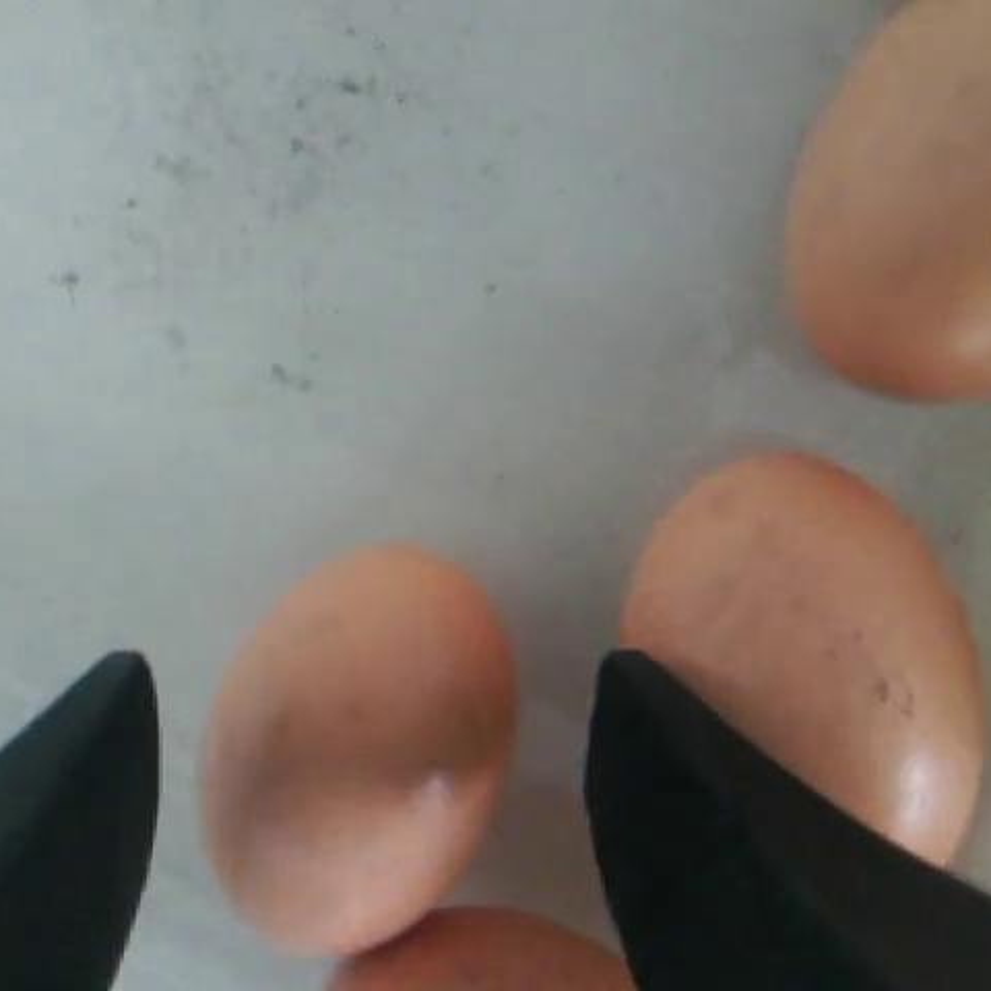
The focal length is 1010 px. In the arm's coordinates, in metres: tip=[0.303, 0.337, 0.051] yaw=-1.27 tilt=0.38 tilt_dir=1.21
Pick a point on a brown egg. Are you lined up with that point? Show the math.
Brown egg: pixel (785, 589)
Going straight down, the gripper lands at: (382, 721)
Offset right in the image: about 0.044 m
Offset up in the image: about 0.018 m
Image right, in the arm's axes = (cos(yaw), sin(yaw)) = (cos(-1.27), sin(-1.27)) = (0.296, -0.955)
Image up, in the arm's axes = (-sin(yaw), cos(yaw)) = (0.955, 0.296)
Move = offset right * image right + offset up * image up = 0.044 * (0.296, -0.955) + 0.018 * (0.955, 0.296) = (0.030, -0.037) m
Goal = tip + move = (0.303, 0.337) + (0.030, -0.037) = (0.333, 0.300) m
Distance to move = sqrt(0.030^2 + (-0.037)^2) = 0.048 m
Lined up (within 0.02 m)? 0.048 >= 0.02, so no
